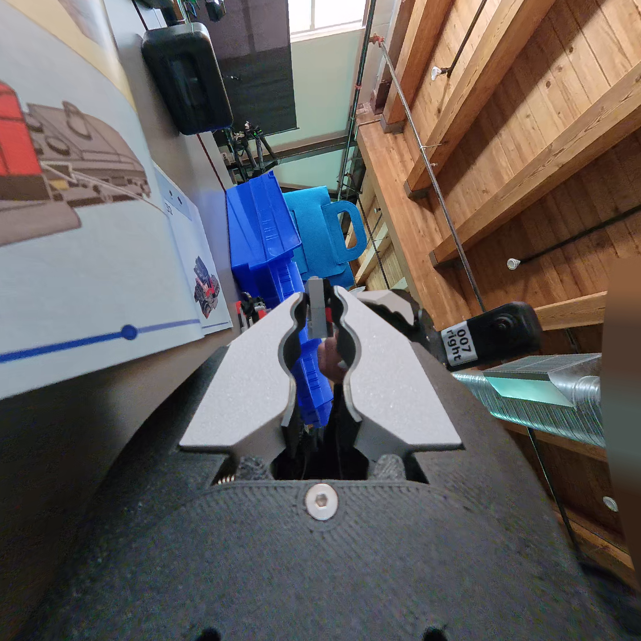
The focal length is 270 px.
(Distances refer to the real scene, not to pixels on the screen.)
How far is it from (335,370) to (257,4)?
4.331 metres

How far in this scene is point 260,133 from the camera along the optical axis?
3.300 meters

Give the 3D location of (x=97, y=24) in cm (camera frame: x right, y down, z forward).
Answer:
(-5.8, -7.7, 7.0)

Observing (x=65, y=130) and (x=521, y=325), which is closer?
(x=65, y=130)

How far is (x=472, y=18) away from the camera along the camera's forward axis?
273.7 cm

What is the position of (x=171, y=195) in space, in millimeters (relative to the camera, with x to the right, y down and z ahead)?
(-114, -95, 205)

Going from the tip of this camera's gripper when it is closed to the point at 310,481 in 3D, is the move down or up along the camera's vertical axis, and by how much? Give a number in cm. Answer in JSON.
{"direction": "down", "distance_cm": 4.8}

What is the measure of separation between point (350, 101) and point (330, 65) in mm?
735

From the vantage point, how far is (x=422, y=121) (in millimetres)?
3903

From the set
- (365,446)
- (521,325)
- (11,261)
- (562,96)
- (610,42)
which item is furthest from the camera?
(562,96)

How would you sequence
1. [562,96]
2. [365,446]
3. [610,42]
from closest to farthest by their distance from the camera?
1. [365,446]
2. [610,42]
3. [562,96]

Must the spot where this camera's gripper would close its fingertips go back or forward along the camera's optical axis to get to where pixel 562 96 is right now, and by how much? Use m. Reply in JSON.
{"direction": "forward", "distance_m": 2.004}

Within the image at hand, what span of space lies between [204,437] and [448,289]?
4547 millimetres

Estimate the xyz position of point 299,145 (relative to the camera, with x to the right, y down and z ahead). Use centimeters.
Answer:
(-38.1, -319.6, 490.8)

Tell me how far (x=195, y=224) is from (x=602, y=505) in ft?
14.680

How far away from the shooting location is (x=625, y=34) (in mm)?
1732

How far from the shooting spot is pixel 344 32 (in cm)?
340.7

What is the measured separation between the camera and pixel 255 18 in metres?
2.963

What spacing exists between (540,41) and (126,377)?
364.0cm

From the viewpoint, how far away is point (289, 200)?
79.2 cm

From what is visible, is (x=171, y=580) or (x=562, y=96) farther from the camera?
(x=562, y=96)

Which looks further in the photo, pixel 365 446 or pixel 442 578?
pixel 365 446

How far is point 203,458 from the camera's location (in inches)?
2.42

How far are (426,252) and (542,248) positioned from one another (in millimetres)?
1650

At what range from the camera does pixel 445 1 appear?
2.904 metres

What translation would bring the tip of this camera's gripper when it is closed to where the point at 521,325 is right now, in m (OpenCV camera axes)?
(0.166, 0.020, 0.070)

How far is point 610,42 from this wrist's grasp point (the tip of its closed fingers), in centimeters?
315.6
